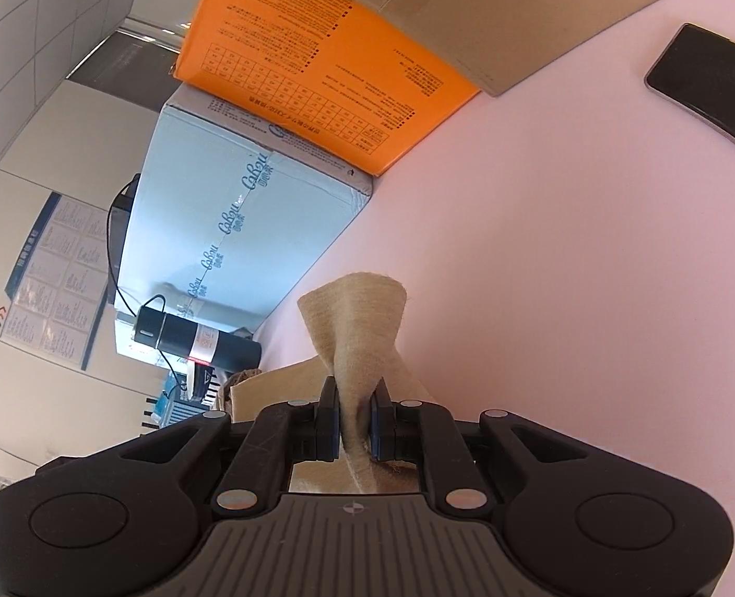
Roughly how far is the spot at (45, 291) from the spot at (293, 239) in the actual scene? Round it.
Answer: About 253 cm, straight-line.
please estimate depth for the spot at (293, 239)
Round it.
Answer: Looks like 53 cm.
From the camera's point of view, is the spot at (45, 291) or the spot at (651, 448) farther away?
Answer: The spot at (45, 291) is more distant.
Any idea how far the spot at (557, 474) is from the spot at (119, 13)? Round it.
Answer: They're about 467 cm apart.
